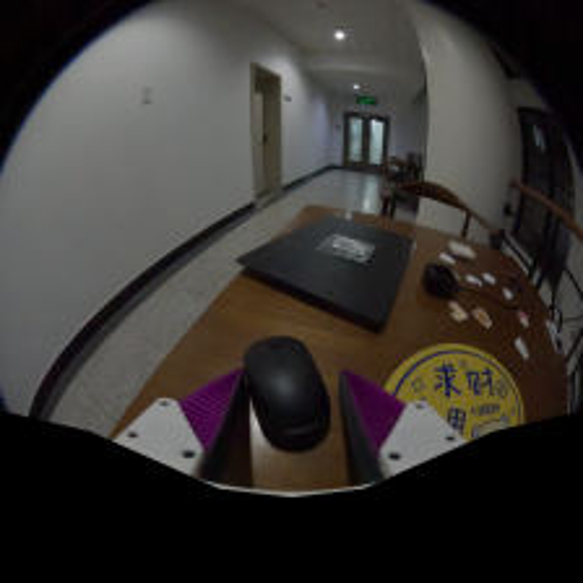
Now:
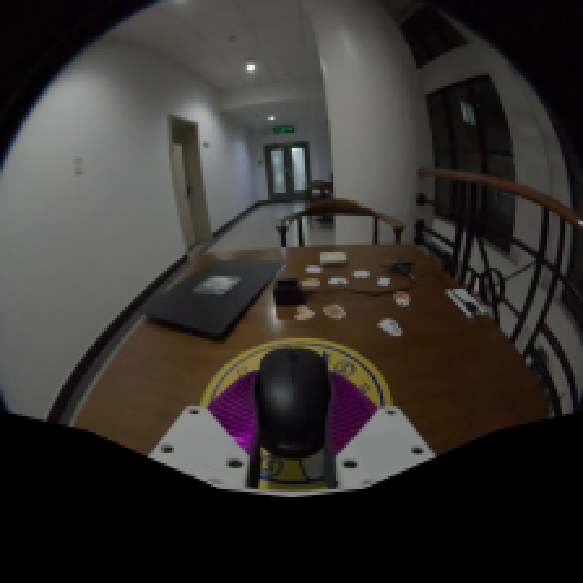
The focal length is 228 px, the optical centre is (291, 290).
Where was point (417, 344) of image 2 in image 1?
[536, 371]
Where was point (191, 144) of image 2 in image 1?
[272, 95]
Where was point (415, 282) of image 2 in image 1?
[527, 303]
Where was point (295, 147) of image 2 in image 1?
[375, 119]
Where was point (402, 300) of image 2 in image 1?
[523, 320]
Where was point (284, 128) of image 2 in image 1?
[367, 100]
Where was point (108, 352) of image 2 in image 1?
[151, 290]
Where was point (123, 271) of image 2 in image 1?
[185, 208]
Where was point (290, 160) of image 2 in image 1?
[369, 131]
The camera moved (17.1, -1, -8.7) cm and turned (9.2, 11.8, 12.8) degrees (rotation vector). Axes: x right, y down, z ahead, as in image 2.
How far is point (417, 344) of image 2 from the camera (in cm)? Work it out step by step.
In image 1: (536, 371)
Lens distortion: too large to triangulate
Depth ≈ 29.4 cm
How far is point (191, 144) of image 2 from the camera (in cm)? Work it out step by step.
In image 1: (272, 95)
Lens distortion: too large to triangulate
Depth ≈ 279.2 cm
